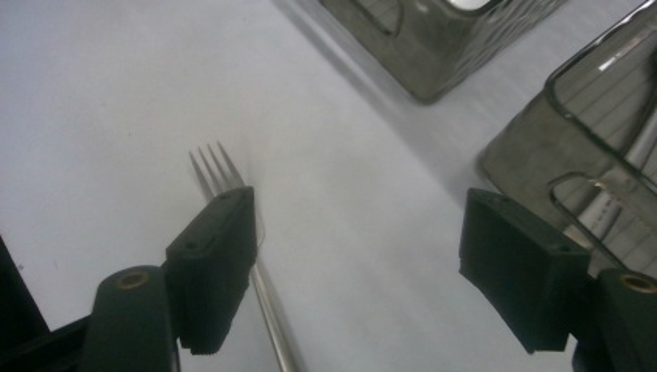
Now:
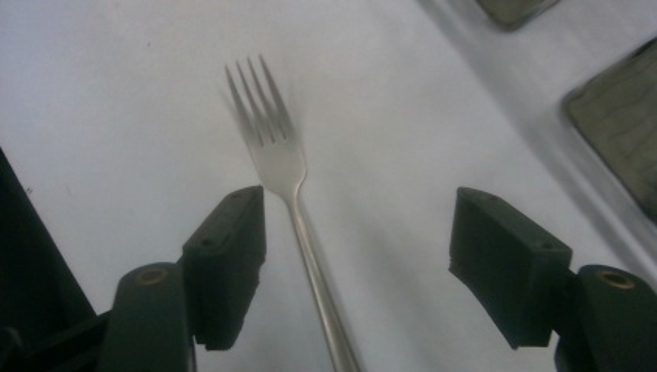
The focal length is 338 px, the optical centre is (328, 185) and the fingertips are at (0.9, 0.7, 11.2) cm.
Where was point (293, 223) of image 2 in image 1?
[254, 282]
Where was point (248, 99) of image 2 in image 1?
[209, 175]
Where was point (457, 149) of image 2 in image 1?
[393, 205]
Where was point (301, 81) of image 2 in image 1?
[257, 156]
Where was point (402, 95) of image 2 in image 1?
[343, 162]
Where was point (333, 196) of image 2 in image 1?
[289, 253]
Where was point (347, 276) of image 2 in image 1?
[305, 325]
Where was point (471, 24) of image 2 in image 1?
[397, 101]
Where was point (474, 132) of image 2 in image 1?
[406, 189]
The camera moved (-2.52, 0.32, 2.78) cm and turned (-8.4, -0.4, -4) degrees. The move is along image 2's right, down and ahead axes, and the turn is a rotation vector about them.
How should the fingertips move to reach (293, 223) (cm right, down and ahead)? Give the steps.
Match in image 1: (254, 282)
Lens distortion: small
Without the rotation = (254, 282) rotated by (8.4, 0.4, 4) degrees = (254, 225)
Disparity in x = 254 - 293 = -39 px
Pixels from centre = 254 - 328 = -74 px
Depth = (focal length * move right - pixels from centre * move ahead) / disparity = (338 * (-2.52) - (-74) * 2.78) / (-39) = (-851.76 - (-205.72)) / (-39) = -646.04 / (-39) = 16.6 cm
Right of the camera = (x - centre x) * depth / focal length = (293 - 328) * 16.6 / 338 = -1.7 cm
Down from the camera = (y - centre y) * depth / focal length = (223 - 185) * 16.6 / 338 = 1.9 cm
From the fingertips = (right, down, depth) - fingertips = (-1.7, 1.9, 16.6) - (0.9, 0.7, 11.2) = (-2.6, 1.2, 5.4) cm
Would closing now pinch that exact spot? no
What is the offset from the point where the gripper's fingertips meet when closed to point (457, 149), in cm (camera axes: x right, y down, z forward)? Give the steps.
Match in image 1: (393, 205)
Lens distortion: small
Without the rotation = (393, 205) rotated by (8.4, 0.4, 4) degrees = (396, 160)
Disparity in x = 396 - 457 = -61 px
Pixels from centre = 396 - 328 = 68 px
Depth = (focal length * move right - pixels from centre * move ahead) / disparity = (338 * (-2.52) - 68 * 2.78) / (-61) = (-851.76 - 189.04) / (-61) = -1040.8 / (-61) = 17.1 cm
Right of the camera = (x - centre x) * depth / focal length = (457 - 328) * 17.1 / 338 = 6.5 cm
Down from the camera = (y - centre y) * depth / focal length = (149 - 185) * 17.1 / 338 = -1.8 cm
From the fingertips = (right, down, depth) - fingertips = (6.5, -1.8, 17.1) - (0.9, 0.7, 11.2) = (5.6, -2.5, 5.9) cm
Would closing now pinch that exact spot? no
